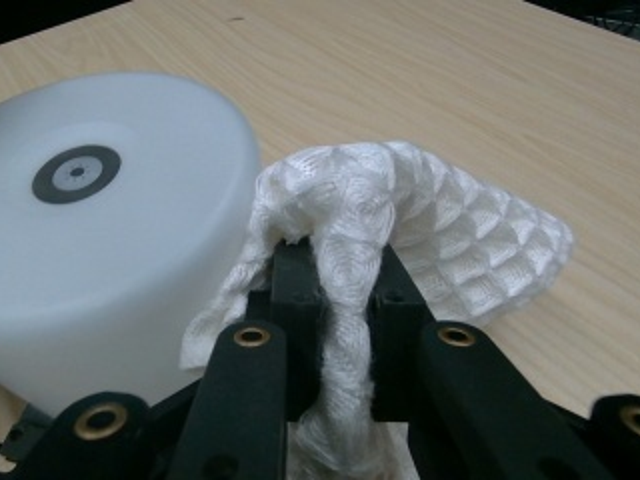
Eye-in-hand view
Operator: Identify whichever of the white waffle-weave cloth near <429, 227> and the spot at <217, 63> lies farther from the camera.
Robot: spot at <217, 63>
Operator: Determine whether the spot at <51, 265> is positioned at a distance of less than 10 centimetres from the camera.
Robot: Yes.
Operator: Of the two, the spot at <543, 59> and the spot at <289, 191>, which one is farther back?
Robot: spot at <543, 59>
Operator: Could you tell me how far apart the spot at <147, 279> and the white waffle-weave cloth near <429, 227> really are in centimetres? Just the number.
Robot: 7.6
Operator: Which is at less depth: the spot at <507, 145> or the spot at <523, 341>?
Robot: spot at <523, 341>
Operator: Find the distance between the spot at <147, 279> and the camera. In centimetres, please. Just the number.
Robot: 7.5
